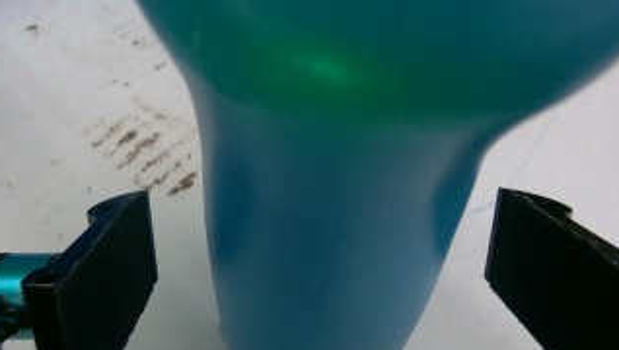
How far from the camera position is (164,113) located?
227 millimetres

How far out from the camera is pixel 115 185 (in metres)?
0.194

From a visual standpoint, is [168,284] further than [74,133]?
No

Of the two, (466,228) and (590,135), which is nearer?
(466,228)

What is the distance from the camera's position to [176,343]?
0.494 feet

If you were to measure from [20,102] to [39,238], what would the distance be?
99mm

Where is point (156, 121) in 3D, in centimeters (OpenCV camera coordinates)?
(-8.3, -2.9, 22.3)

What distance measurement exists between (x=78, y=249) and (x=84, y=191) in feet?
0.451

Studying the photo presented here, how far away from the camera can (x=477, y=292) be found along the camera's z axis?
0.567 feet

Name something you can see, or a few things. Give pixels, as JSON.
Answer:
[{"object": "bottle", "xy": [322, 100]}]

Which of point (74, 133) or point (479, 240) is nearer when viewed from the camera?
point (479, 240)

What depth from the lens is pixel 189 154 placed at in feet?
0.689

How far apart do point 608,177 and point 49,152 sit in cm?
27.8

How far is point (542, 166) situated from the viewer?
8.66 inches

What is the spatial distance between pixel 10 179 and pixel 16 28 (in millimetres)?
140

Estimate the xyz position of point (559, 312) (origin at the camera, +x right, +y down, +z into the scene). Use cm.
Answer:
(4.7, 2.6, 8.3)

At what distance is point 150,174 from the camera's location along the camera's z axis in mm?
200

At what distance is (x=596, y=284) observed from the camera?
74 millimetres
